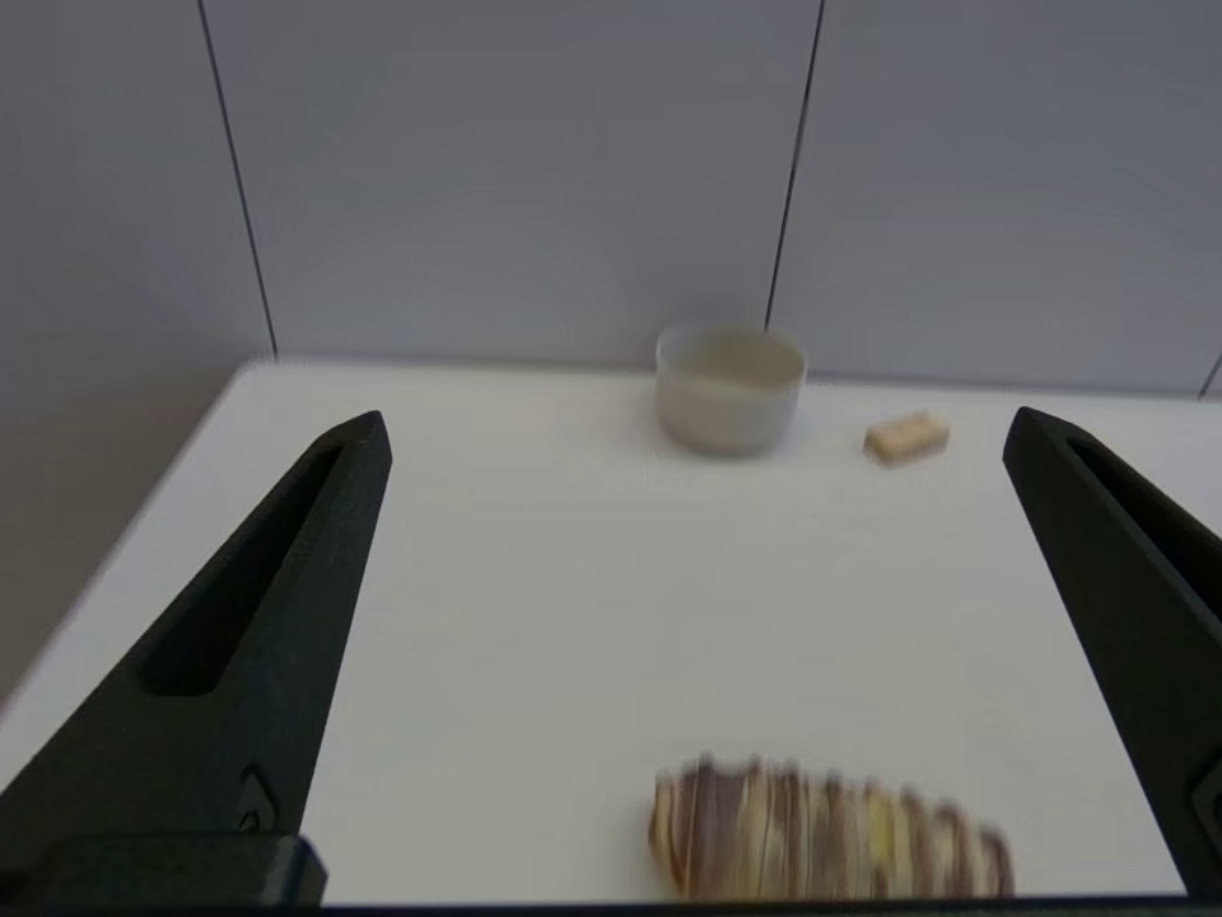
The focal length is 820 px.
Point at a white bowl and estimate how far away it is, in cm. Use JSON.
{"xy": [728, 364], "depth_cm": 65.5}
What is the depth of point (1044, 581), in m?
0.524
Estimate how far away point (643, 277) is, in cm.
64.1
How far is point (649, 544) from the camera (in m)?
0.525
